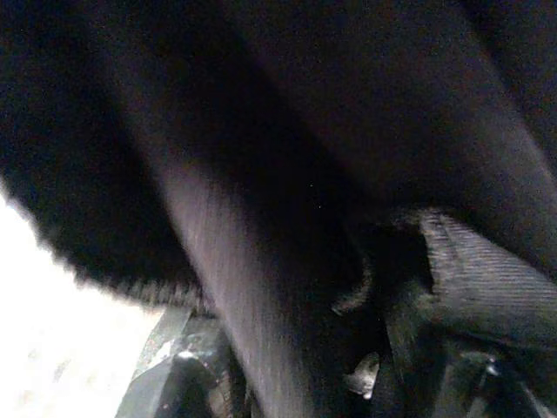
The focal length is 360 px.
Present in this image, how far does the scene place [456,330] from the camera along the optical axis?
54 mm

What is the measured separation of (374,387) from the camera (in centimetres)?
6.8

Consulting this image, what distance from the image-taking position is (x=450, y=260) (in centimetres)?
6.0

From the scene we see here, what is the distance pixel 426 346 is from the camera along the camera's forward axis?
2.24 inches

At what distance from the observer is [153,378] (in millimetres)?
52

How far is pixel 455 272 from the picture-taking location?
0.06 metres

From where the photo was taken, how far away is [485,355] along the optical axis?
50mm

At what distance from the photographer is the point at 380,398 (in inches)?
2.58

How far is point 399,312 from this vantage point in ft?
0.21
